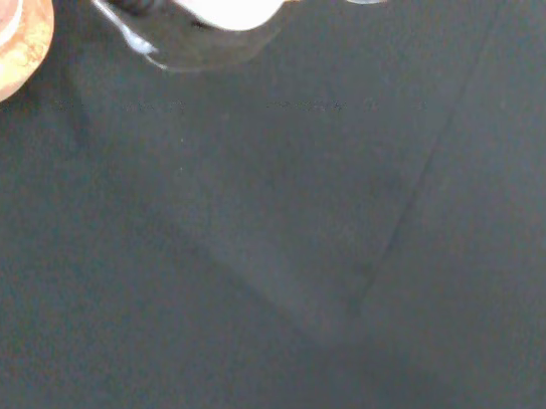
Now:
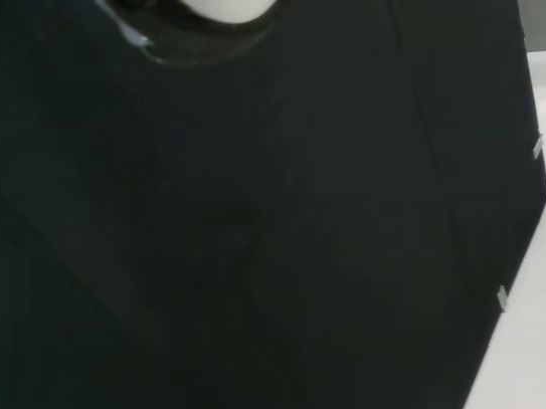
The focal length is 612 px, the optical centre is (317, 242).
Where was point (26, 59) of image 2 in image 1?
[142, 81]
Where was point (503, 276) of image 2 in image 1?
out of view
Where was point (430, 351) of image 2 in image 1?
out of view
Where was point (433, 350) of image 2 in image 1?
out of view
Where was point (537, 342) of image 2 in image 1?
out of view
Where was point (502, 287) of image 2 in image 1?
out of view
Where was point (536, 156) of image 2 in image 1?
out of view
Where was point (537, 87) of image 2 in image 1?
out of view
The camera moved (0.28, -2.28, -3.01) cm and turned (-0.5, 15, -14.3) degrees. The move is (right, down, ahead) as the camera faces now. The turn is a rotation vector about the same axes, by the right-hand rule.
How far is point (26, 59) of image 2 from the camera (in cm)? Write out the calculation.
Same point in image 1: (142, 81)
Lens distortion: small
Without the rotation = (142, 81) rotated by (0.5, -15, 14.3) degrees = (5, -7)
Disparity in y = -7 - 59 = -66 px
Pixels from centre = -7 - 242 = -249 px
Depth = (focal length × move down - pixels from centre × move ahead) / disparity = (612 × (-2.28) - (-249) × (-3.01)) / (-66) = (-1395.36 - 749.49) / (-66) = -2144.85 / (-66) = 32.5 cm
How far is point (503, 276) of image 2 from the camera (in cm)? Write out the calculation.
Same point in image 1: out of view, so can't triangulate
Estimated depth ≈ 96.1 cm
